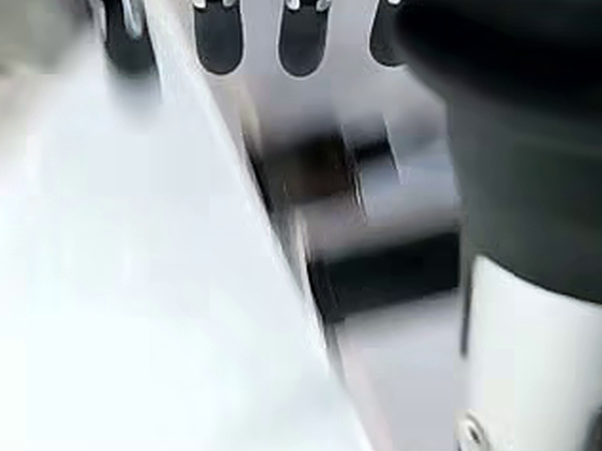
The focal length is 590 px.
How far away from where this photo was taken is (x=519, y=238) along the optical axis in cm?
7.3

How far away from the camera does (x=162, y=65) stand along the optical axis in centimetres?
21.5

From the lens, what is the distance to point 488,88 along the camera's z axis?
6.2cm

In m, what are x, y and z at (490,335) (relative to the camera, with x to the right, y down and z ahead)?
(0.027, 0.016, 0.086)

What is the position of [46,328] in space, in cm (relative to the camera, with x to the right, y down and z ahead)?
(-9.3, 3.7, 21.5)

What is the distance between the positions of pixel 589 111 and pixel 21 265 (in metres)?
0.182

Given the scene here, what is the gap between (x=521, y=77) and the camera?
5.9 centimetres

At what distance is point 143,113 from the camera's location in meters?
0.217

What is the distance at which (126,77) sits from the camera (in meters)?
0.191

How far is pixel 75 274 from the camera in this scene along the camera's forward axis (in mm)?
221

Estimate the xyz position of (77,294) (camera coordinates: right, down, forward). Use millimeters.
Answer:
(-86, 26, 226)

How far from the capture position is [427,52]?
6.5 centimetres

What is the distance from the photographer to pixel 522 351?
84 mm
